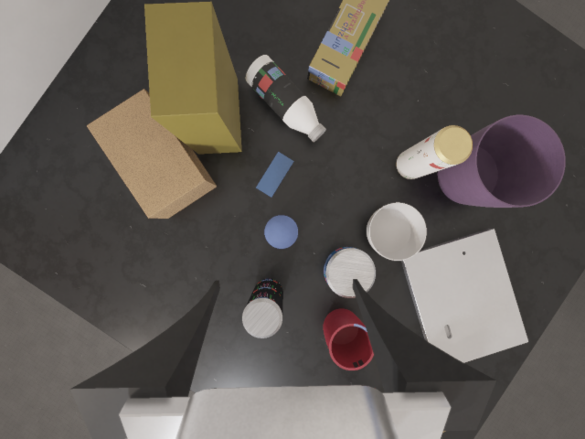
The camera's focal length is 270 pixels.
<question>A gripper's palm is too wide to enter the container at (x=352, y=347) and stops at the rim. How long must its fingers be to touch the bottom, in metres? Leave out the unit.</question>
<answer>0.076</answer>
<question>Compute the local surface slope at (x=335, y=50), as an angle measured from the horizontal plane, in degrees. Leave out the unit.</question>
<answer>0</answer>
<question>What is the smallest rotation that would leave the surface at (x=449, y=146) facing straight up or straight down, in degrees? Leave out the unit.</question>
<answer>0</answer>
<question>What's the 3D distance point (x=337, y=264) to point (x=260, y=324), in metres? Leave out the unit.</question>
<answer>0.168</answer>
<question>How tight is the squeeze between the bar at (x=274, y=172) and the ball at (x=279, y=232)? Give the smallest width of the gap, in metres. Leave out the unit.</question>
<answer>0.040</answer>
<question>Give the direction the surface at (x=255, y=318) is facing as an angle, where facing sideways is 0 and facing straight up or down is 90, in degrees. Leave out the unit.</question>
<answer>90</answer>
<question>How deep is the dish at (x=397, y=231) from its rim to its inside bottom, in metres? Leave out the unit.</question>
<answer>0.039</answer>
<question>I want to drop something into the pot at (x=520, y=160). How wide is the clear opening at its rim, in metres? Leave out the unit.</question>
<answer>0.127</answer>
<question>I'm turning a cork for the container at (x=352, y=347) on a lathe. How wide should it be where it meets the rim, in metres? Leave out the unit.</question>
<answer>0.064</answer>
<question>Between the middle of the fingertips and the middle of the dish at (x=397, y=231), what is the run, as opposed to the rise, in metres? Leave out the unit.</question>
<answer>0.188</answer>
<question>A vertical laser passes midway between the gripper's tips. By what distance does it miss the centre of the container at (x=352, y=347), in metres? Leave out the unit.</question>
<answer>0.184</answer>
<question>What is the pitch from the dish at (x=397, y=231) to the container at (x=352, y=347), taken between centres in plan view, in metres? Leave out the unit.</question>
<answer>0.194</answer>
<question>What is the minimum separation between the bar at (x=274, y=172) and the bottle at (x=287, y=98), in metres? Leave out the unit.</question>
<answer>0.046</answer>
